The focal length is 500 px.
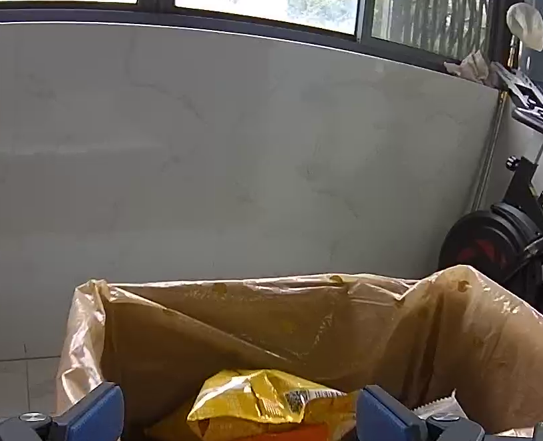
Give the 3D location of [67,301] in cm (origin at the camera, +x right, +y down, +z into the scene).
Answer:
(-59.5, 22.9, 136.1)

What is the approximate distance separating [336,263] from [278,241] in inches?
10.44

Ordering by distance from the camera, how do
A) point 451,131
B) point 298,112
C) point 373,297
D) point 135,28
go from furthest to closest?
point 451,131
point 298,112
point 135,28
point 373,297

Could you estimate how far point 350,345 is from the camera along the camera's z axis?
0.347 m

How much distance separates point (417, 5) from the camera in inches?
71.95

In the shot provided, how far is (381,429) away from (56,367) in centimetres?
145.3

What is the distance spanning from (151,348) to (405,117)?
1.568 meters

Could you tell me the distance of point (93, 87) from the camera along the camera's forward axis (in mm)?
1222

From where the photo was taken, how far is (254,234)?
1576 mm

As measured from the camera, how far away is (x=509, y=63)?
6.079ft

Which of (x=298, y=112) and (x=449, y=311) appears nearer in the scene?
(x=449, y=311)

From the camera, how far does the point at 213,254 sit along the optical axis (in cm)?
152.8

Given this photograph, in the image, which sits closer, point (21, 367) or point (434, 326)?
point (434, 326)

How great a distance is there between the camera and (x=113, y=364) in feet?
0.961

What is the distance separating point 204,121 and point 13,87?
0.538 meters

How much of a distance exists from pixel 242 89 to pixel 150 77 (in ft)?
0.894

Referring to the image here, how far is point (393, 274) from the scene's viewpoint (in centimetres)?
190.0

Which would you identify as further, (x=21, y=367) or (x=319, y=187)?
(x=319, y=187)

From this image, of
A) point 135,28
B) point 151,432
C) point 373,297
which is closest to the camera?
point 151,432

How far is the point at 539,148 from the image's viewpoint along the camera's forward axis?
4.728 ft

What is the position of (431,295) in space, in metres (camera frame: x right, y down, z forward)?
(0.123, 0.055, 0.366)

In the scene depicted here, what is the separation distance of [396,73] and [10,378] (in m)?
1.574

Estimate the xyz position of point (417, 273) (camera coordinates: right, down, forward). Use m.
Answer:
(0.591, 0.203, 1.948)
